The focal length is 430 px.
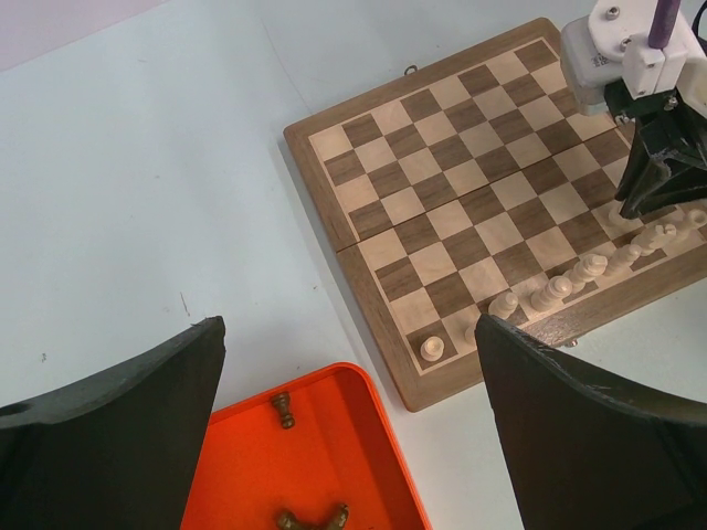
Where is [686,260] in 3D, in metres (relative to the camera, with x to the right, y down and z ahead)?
(0.257, -0.006, 0.333)

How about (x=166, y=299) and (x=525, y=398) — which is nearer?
(x=525, y=398)

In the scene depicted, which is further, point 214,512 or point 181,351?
point 214,512

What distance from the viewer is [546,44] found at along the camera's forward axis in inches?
16.26

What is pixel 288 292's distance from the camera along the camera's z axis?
0.387m

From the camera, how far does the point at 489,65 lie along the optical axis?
413mm

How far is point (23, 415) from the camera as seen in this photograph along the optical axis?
70 millimetres

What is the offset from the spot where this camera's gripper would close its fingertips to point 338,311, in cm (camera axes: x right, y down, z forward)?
(-1.5, 2.0, 22.7)

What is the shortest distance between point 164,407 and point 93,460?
27mm

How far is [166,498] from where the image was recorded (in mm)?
103

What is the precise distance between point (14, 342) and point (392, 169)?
15.22 inches

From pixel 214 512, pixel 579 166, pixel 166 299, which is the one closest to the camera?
pixel 214 512

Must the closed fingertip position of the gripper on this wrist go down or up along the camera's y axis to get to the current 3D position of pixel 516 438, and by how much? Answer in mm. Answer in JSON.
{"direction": "down", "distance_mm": 28}

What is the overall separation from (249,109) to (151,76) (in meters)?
0.132

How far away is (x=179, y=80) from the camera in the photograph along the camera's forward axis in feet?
1.576

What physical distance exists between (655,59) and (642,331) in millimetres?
244

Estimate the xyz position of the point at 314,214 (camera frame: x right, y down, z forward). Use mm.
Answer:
(-41, -50, 408)

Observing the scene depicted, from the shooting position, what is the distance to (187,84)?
0.477 metres

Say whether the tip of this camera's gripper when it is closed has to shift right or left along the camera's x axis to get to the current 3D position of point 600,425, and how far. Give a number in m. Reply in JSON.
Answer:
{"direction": "right", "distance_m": 0.045}

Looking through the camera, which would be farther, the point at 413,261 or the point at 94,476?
the point at 413,261

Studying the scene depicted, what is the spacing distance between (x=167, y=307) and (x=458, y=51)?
39.1 centimetres

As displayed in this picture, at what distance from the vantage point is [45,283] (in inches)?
16.39

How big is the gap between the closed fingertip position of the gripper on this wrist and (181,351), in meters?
0.058

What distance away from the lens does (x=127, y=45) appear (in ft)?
1.657

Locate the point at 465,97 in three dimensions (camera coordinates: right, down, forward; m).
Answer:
(0.102, -0.160, 0.404)

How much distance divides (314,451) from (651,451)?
0.310 meters

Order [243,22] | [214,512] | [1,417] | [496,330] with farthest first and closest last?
[243,22] → [214,512] → [496,330] → [1,417]
